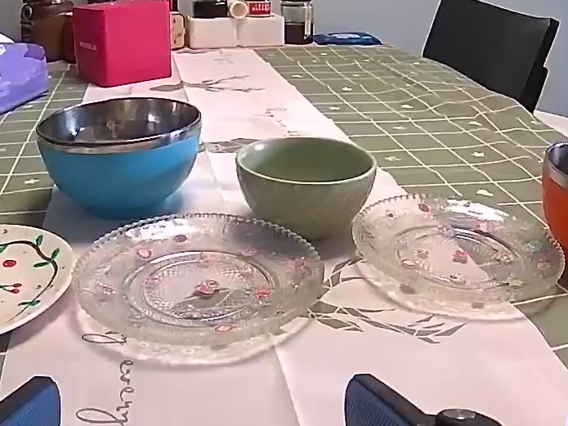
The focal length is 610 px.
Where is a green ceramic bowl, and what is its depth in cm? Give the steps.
Location: (310, 187)
Edges: (242, 188), (370, 188)
Size in pixels = 370 − 242 = 128 px
Physical size ≈ 8.7 cm
Distance from the camera = focal length × physical size ÷ size in pixels = 610 × 8.7 ÷ 128 = 41.5 cm
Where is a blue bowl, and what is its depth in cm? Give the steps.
Location: (118, 154)
Edges: (42, 158), (195, 158)
Size in pixels = 195 − 42 = 153 px
Physical size ≈ 11.4 cm
Distance from the camera = focal length × physical size ÷ size in pixels = 610 × 11.4 ÷ 153 = 45.5 cm
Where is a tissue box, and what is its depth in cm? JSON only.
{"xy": [123, 40], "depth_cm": 86.8}
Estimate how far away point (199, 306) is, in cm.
35.8
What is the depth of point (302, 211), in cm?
39.9
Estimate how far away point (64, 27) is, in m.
1.08
